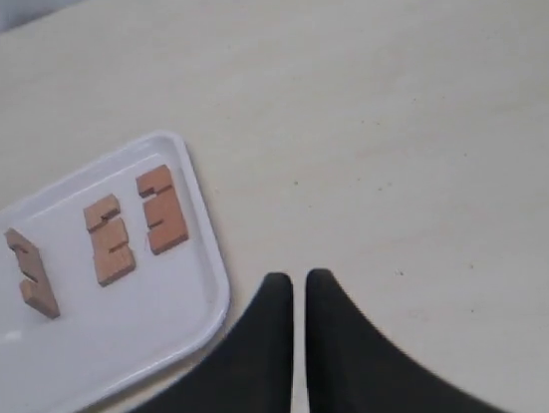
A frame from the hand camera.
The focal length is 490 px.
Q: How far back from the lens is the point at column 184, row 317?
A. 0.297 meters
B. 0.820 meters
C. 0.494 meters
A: A
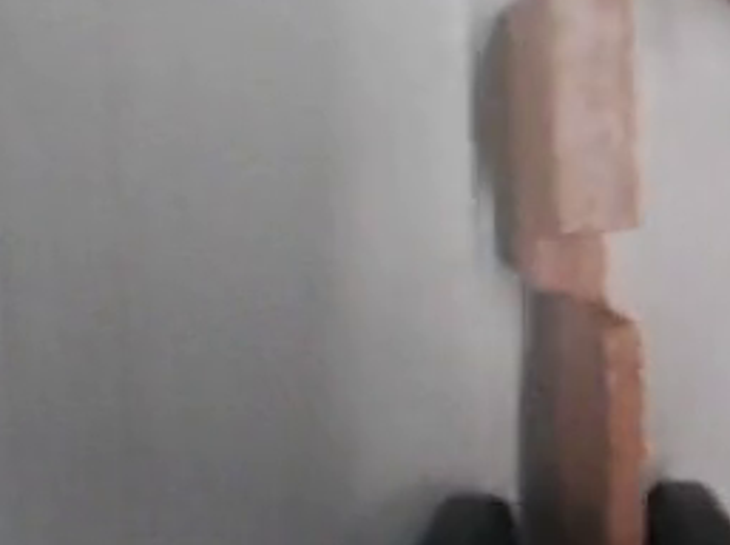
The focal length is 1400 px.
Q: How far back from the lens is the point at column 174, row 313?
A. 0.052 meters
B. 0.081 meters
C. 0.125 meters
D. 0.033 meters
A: C
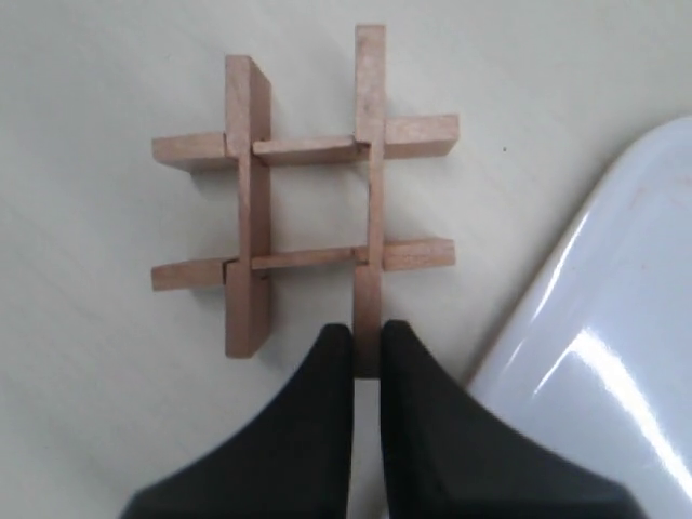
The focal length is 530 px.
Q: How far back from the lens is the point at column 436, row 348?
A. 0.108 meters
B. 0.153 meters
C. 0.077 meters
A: B
